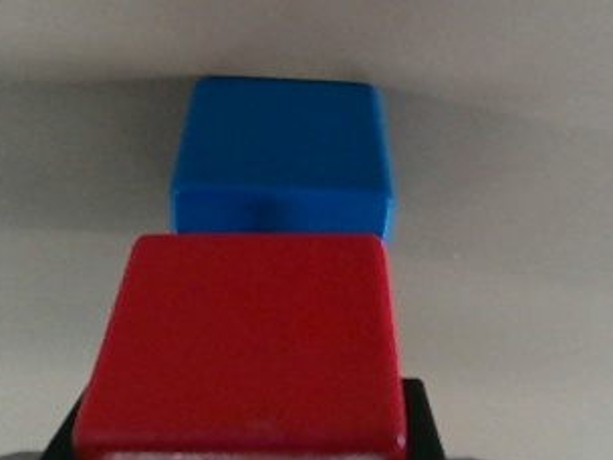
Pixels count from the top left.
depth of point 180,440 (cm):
11.8
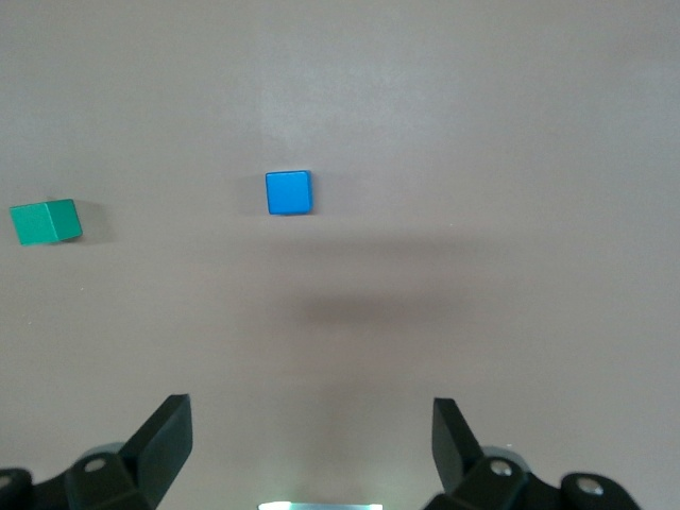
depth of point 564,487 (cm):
9.8
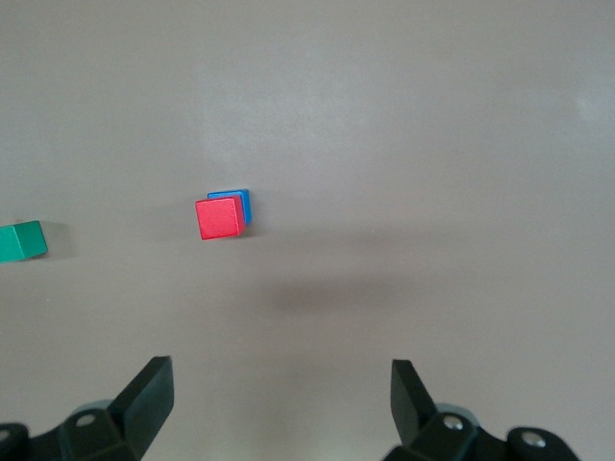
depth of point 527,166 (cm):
55.0
